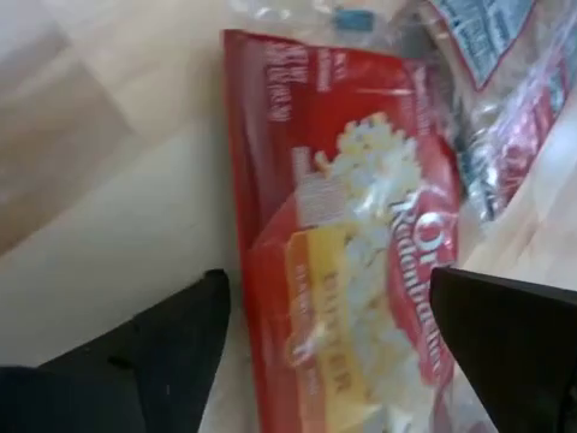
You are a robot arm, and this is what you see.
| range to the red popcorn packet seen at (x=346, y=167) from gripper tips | 0.034m. |
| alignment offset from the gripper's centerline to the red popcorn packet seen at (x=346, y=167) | 0.005m to the right, then 0.033m up. |
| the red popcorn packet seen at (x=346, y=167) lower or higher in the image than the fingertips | Higher. |
